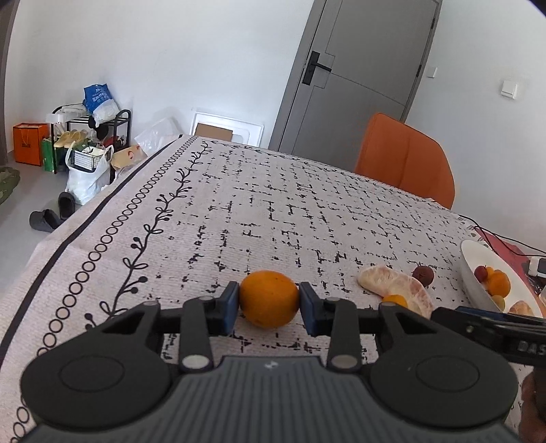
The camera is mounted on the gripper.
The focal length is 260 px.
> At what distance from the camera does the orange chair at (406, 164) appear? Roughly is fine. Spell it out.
seventy-nine centimetres
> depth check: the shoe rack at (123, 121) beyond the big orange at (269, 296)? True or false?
true
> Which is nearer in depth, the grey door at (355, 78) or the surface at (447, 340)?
the surface at (447, 340)
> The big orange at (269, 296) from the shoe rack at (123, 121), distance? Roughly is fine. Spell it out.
one hundred seventy-four centimetres
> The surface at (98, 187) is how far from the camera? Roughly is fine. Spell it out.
one hundred twenty-seven centimetres
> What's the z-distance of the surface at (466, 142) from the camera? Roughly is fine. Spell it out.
ninety-eight centimetres
